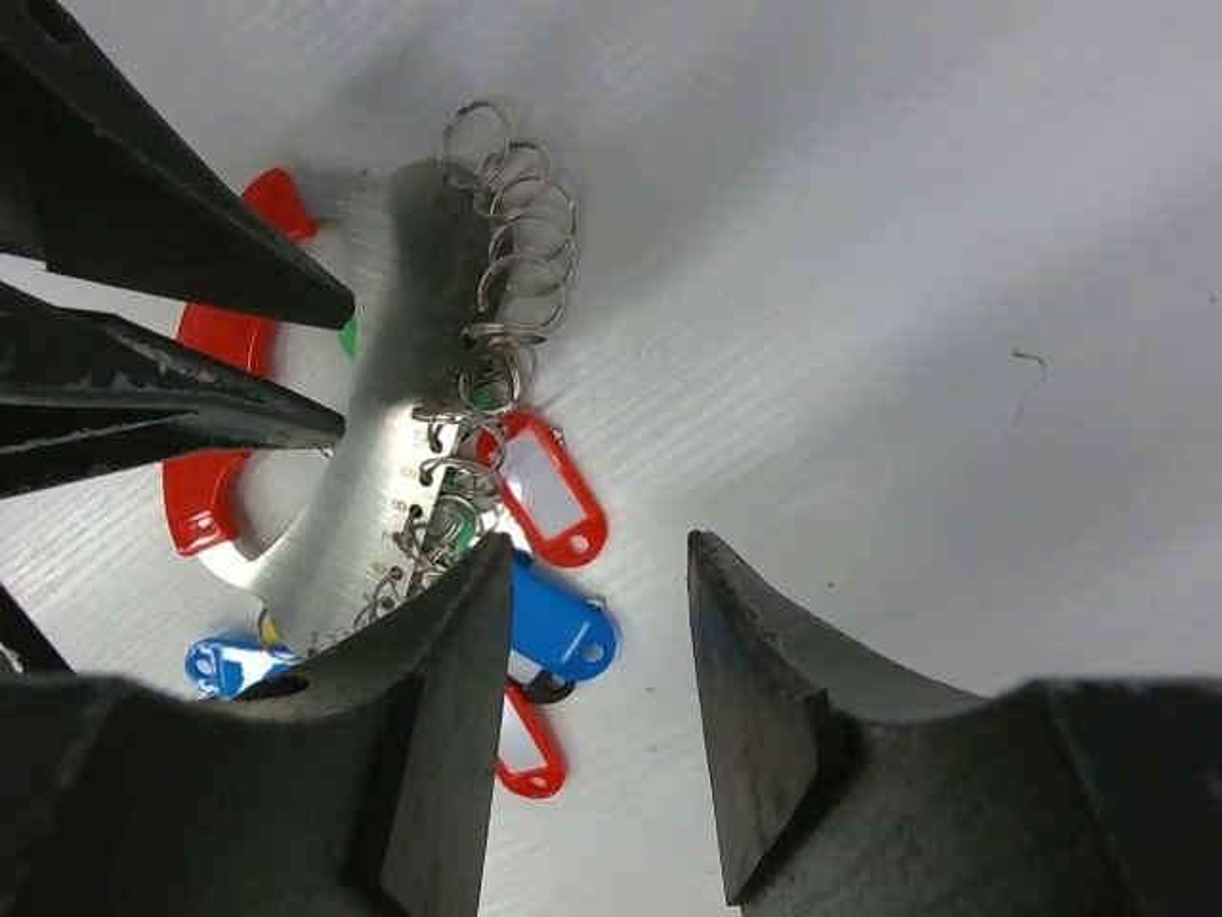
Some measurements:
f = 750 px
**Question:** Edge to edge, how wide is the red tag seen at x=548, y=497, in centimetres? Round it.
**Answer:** 2 cm

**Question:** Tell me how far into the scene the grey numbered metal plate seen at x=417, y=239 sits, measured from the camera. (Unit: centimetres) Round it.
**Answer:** 20 cm

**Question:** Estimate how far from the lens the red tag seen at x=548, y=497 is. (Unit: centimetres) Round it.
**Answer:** 21 cm

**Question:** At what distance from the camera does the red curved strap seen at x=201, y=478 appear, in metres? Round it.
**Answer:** 0.22 m

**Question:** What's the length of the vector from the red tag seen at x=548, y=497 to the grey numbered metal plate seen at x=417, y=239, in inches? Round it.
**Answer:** 3 in

